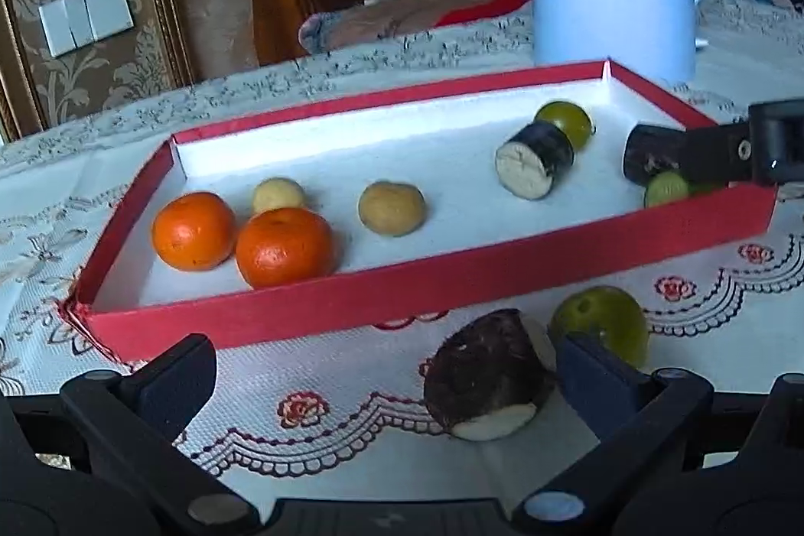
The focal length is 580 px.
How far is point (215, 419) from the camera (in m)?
0.196
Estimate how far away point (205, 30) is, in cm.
116.6
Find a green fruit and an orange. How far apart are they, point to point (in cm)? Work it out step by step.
Green fruit: at (607, 313), depth ≈ 17.2 cm
Orange: at (195, 227), depth ≈ 26.7 cm
Difference in the image plane ≈ 16.5 cm
Depth difference = 26.7 - 17.2 = 9.5 cm
Total distance = √(difference in the image plane² + depth difference²) = √(16.5² + 9.5²) = 19.0 cm
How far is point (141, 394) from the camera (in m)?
0.096
